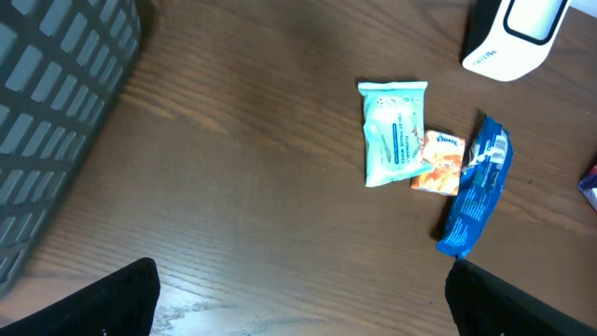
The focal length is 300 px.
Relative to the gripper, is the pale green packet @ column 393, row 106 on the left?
No.

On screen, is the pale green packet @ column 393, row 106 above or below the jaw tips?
Above.

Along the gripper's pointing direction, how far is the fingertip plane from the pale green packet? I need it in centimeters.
29.3

